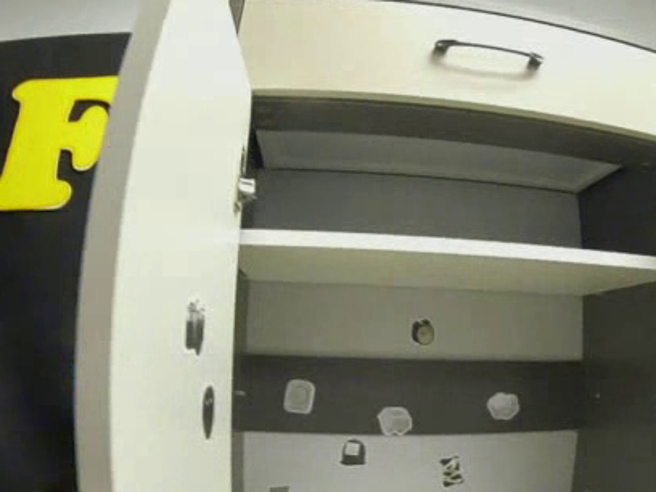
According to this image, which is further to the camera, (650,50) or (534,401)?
(534,401)

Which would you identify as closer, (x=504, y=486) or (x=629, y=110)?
(x=629, y=110)

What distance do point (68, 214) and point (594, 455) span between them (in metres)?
0.900

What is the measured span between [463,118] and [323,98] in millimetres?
139

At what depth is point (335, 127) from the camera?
1.777 ft

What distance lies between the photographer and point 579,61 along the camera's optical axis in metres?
0.481

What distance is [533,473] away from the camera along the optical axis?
1.994 ft

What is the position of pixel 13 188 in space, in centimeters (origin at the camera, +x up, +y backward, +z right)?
(13.4, -77.3, -54.1)

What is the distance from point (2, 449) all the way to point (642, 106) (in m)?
1.020

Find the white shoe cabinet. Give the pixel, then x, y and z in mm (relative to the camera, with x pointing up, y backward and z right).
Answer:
[423, 259], at (-13, -473, 89)

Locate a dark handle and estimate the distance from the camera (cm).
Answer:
[489,49], 47.3 cm

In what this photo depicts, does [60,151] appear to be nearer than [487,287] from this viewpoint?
No

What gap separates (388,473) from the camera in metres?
0.596

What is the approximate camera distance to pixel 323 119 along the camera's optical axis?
1.697 feet

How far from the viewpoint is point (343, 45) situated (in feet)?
1.574

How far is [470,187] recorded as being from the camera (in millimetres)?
705

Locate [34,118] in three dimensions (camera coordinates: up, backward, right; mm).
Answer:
(289, -819, -535)

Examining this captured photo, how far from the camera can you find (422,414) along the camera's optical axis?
62.1 centimetres

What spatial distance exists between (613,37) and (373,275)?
1.418 feet
